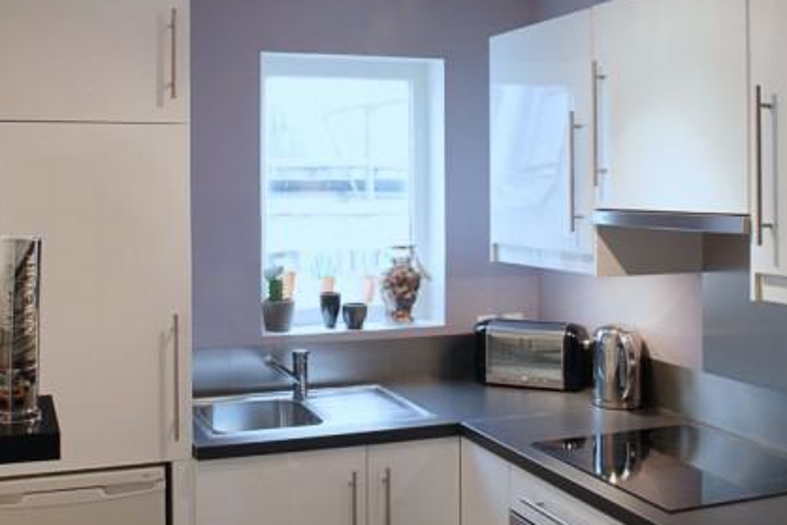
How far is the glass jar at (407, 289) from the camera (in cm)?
343.9
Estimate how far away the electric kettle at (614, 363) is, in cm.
295.5
